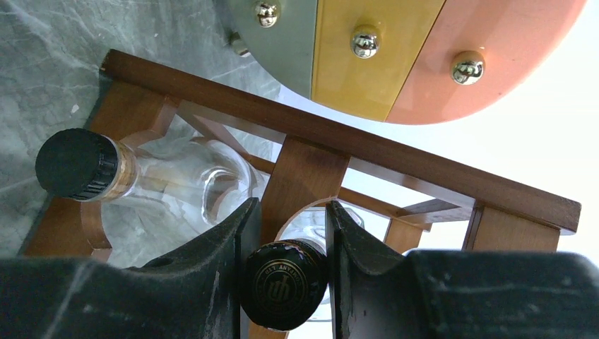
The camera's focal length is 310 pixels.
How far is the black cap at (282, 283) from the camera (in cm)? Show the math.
True size ≈ 2.7 cm
Edges: (244, 273), (323, 294)
Size in pixels = √((323 − 244)² + (294 − 273)²) = 82 px
Distance = focal length × true size ÷ size in pixels = 310 × 2.7 ÷ 82 = 10.2 cm
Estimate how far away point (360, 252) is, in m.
0.081
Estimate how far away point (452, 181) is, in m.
0.155
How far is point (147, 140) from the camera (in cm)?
18.1
